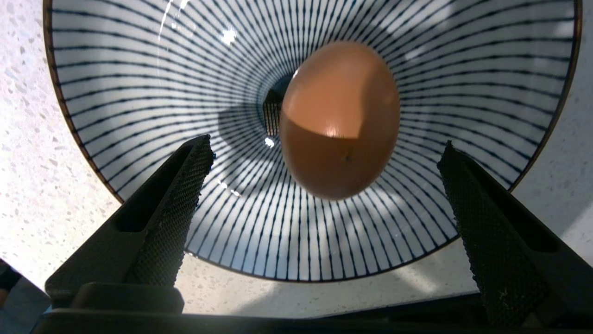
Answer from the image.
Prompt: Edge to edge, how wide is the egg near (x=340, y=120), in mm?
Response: 39 mm

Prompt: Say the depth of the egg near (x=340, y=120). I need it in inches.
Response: 3.6 in

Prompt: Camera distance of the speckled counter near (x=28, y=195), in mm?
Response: 173 mm

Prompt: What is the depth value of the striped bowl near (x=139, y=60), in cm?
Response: 11.6 cm

